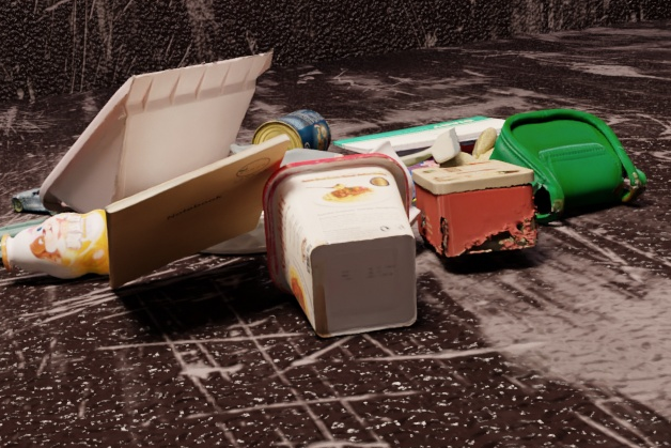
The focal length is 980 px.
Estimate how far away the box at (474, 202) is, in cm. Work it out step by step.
Edge pixels: (417, 206), (535, 206)
Actual span: about 10.6 cm
Span in pixels = 535 - 417 = 118 px
Distance = focal length * actual span / span in pixels = 980 * 10.6 / 118 = 88.0 cm
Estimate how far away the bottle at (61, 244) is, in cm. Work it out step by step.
Edge pixels: (0, 251), (107, 242)
Actual span: about 10.2 cm
Span in pixels = sqrt((107 - 0)^2 + (251 - 242)^2) = 107 px
Distance = focal length * actual span / span in pixels = 980 * 10.2 / 107 = 93.4 cm
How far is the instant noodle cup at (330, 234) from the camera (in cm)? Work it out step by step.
Edge pixels: (339, 155), (339, 335)
Actual span: about 13.7 cm
Span in pixels = 335 - 155 = 180 px
Distance = focal length * actual span / span in pixels = 980 * 13.7 / 180 = 74.6 cm
